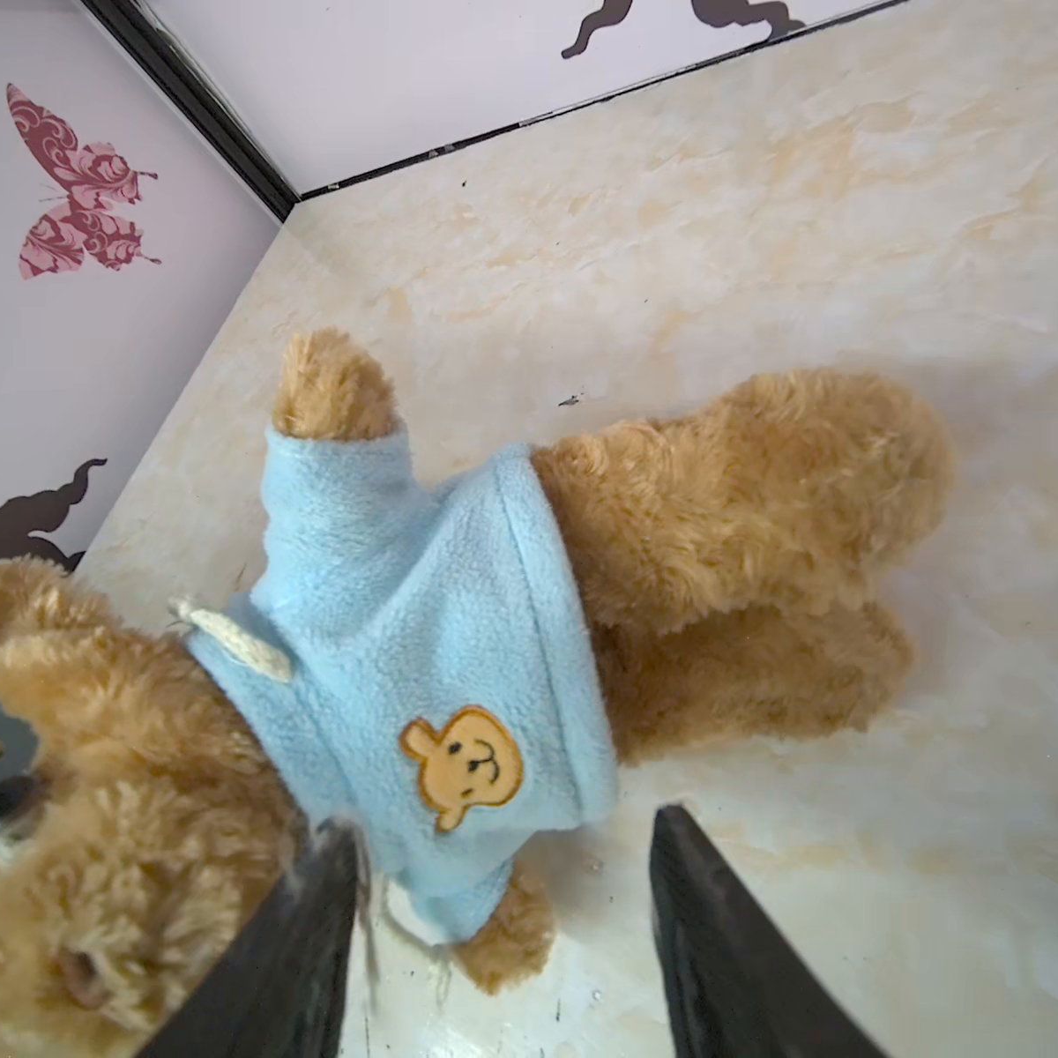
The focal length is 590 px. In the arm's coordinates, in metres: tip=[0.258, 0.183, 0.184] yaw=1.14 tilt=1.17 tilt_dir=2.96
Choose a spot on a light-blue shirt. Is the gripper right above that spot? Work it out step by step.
Light-blue shirt: pixel (412, 623)
Spot straight below the gripper: (731, 907)
Offset right in the image ≈ -0.036 m
Offset up in the image ≈ 0.052 m
Image right, in the arm's axes = (cos(yaw), sin(yaw)) = (cos(1.14), sin(1.14)) = (0.418, 0.909)
Image up, in the arm's axes = (-sin(yaw), cos(yaw)) = (-0.909, 0.418)
Move = offset right * image right + offset up * image up = -0.036 * (0.418, 0.909) + 0.052 * (-0.909, 0.418) = (-0.062, -0.011) m
New position = tip + move = (0.258, 0.183) + (-0.062, -0.011) = (0.196, 0.172) m
Length of the move = sqrt((-0.062)^2 + (-0.011)^2) = 0.063 m
Lined up (within 0.02 m)? 0.063 >= 0.02, so no
